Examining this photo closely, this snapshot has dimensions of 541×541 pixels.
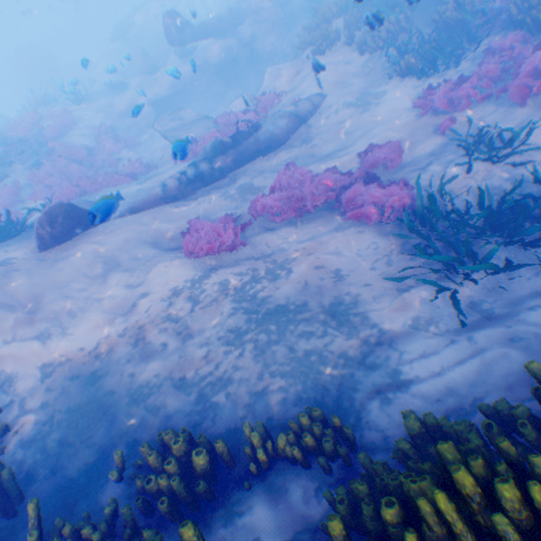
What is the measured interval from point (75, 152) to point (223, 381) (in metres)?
17.7

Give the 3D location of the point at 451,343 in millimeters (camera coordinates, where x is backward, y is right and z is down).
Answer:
(-6626, 2587, 1068)

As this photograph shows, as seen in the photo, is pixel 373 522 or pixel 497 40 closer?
pixel 373 522

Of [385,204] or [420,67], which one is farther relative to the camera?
[420,67]

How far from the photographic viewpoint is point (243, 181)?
12.5 m

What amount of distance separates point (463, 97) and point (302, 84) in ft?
24.0

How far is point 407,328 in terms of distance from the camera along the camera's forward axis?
705 cm

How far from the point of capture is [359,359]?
269 inches

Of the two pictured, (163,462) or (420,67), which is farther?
(420,67)

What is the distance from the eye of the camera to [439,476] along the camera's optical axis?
3766 mm

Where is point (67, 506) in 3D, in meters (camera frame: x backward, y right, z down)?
(-5.67, -2.78, 3.23)

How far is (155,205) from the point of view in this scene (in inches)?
468

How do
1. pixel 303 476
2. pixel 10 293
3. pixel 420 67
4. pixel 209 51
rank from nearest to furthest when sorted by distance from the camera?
pixel 303 476, pixel 10 293, pixel 420 67, pixel 209 51

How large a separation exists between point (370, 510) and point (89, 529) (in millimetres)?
3173

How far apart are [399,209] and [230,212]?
4.04m

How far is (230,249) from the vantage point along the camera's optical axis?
31.0 ft

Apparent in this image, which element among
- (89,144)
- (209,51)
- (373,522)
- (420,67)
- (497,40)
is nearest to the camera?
(373,522)

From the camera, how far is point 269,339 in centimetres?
746

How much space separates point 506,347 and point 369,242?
130 inches

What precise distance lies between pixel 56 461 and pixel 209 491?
2859 millimetres

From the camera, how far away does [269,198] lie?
10.0 meters

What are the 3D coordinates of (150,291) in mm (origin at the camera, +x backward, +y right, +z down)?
(-8807, -2489, 444)

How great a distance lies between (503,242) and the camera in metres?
7.45
